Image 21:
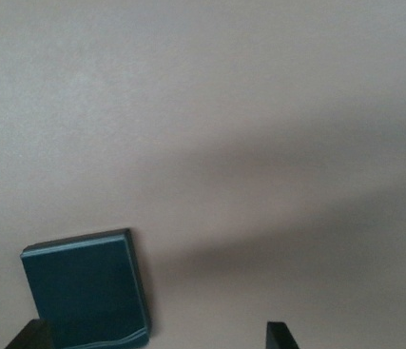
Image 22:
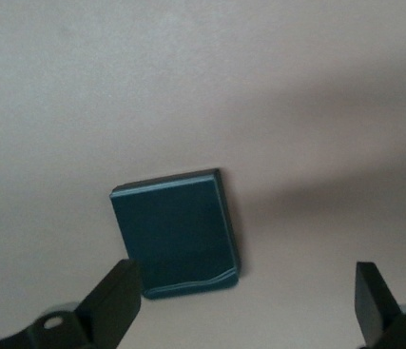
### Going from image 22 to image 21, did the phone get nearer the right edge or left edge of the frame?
left edge

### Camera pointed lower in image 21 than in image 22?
no

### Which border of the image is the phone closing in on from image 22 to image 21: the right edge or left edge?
left edge

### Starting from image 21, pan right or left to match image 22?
left

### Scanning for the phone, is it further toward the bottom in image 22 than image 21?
no

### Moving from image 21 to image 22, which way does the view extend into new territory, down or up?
down

